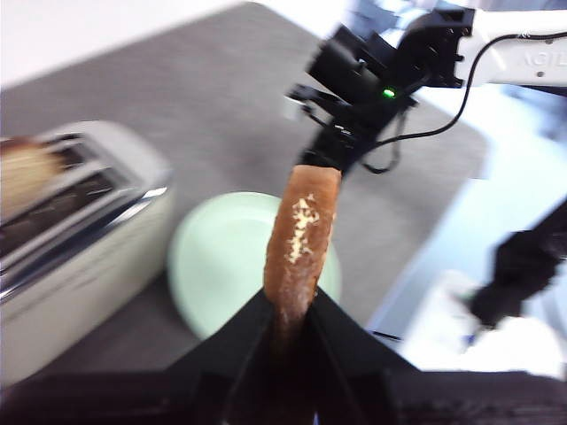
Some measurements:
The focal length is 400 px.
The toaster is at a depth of 38 cm.
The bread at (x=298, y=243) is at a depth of 11 cm.
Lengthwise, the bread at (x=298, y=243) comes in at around 5 cm.
